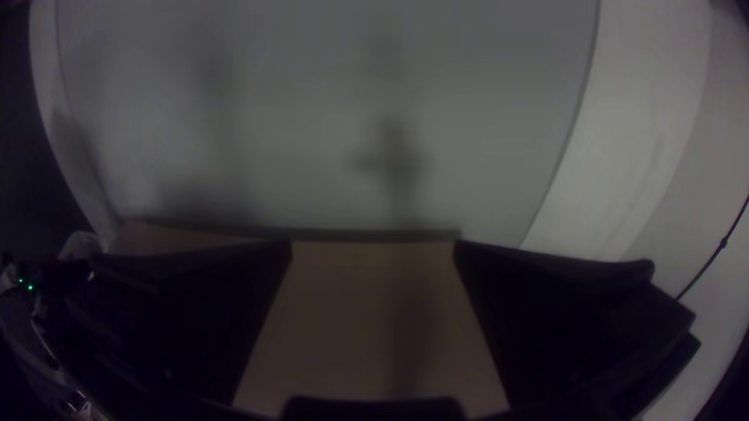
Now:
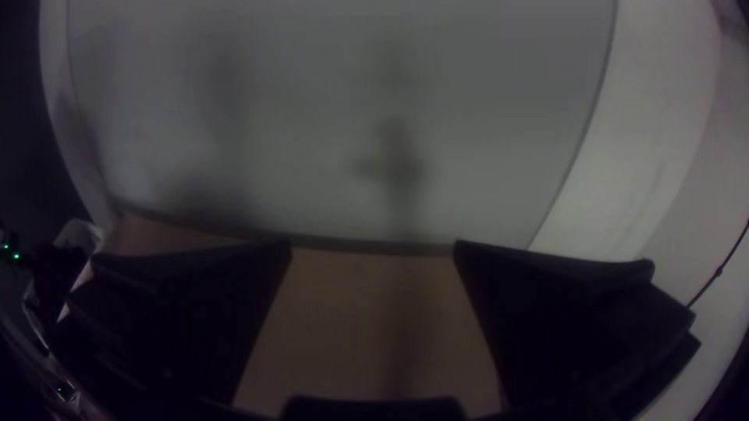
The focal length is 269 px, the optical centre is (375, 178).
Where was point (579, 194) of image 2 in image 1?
[577, 178]
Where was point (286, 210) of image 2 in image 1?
[285, 207]
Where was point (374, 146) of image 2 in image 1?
[368, 139]
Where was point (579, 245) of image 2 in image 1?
[580, 230]
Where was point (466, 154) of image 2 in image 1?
[461, 143]
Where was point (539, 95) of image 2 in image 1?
[530, 80]
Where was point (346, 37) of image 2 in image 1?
[335, 33]
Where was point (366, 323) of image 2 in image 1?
[368, 315]
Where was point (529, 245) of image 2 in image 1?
[525, 236]
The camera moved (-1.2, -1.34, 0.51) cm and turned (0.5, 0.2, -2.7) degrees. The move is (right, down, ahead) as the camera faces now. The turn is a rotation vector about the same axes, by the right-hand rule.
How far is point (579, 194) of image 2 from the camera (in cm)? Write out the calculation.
Match in image 1: (577, 178)
Lens distortion: too large to triangulate
Estimated depth ~ 71.3 cm
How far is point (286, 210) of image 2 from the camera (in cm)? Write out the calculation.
Match in image 1: (285, 207)
Lens distortion: small
Corrected for the turn = (285, 207) rotated by (-0.5, -0.2, 2.7) degrees = (283, 205)
Disparity in y = 205 - 210 = -5 px, too small to triangulate
Estimated depth ~ 77.2 cm
